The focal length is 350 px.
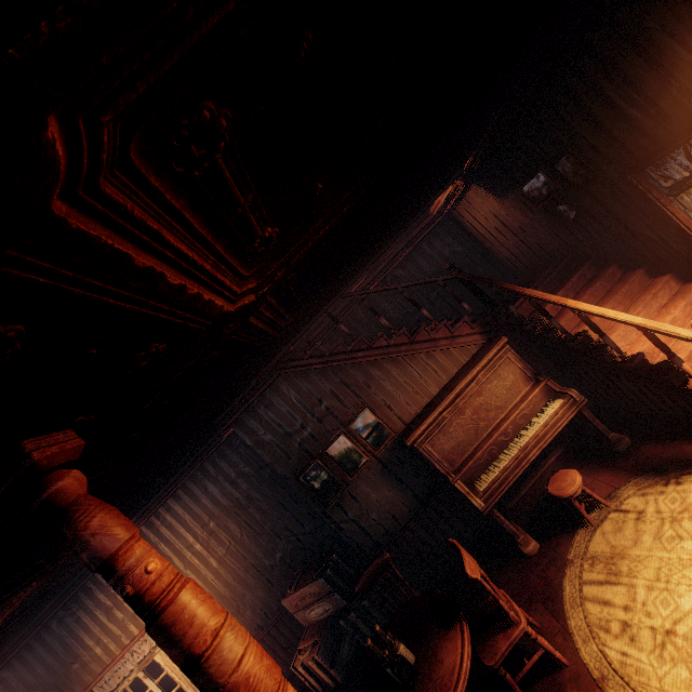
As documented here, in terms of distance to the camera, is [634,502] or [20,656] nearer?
[634,502]

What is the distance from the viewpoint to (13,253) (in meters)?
0.81

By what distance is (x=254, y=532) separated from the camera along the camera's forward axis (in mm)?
6316

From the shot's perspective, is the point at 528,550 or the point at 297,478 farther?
the point at 297,478

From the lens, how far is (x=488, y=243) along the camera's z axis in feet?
21.3

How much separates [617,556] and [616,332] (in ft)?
7.77

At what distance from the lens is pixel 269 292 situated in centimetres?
253

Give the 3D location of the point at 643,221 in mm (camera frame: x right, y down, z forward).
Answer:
(3403, -1427, 3953)

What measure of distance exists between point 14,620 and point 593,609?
690 centimetres

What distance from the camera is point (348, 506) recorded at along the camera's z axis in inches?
203

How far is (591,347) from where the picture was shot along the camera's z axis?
423cm

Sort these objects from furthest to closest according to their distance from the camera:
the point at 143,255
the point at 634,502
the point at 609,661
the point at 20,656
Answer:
the point at 20,656 > the point at 634,502 > the point at 609,661 > the point at 143,255

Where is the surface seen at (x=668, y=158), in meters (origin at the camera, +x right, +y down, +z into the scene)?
(3.04, -1.76, 3.25)

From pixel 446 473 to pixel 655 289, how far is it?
3.38 metres

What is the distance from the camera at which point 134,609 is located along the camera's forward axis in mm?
1474

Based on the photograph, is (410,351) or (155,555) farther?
(410,351)

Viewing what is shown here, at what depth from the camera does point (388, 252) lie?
6.67m

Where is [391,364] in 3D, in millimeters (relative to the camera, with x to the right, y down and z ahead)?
(702, 289, 5285)

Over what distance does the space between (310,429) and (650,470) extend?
4.08 m

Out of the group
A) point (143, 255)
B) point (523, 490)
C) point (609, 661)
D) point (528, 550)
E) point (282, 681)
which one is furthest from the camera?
point (523, 490)

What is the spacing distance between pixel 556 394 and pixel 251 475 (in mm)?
5177

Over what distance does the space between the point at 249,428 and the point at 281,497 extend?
6.50 ft

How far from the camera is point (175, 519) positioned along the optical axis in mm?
6293
